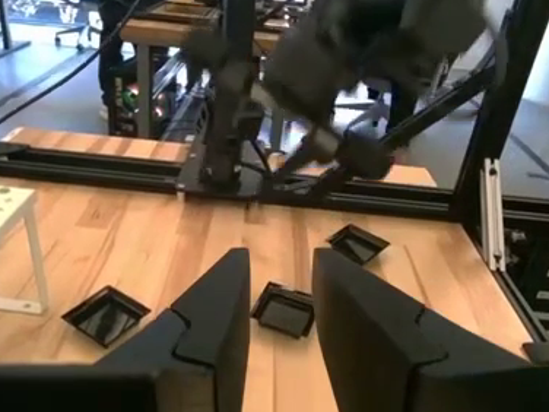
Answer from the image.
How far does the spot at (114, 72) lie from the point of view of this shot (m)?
I'd say 2.340 m.
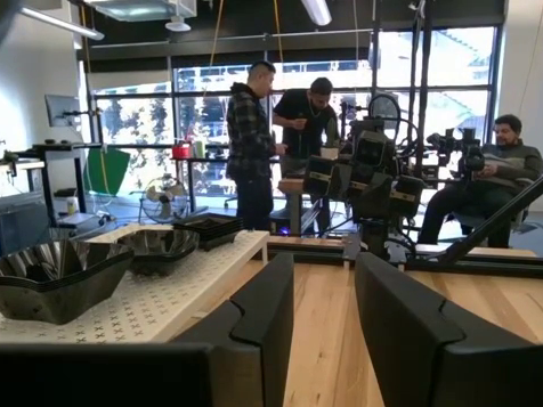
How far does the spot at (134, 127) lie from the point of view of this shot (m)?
I'd say 4.766 m.
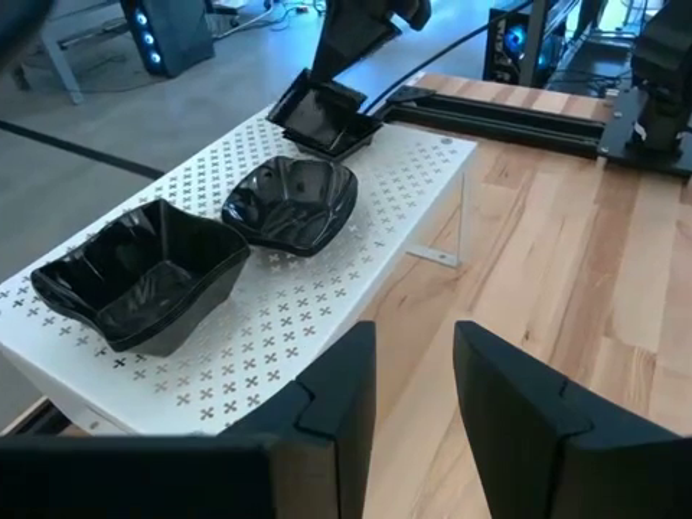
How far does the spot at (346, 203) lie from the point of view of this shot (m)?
I'd say 0.299 m.
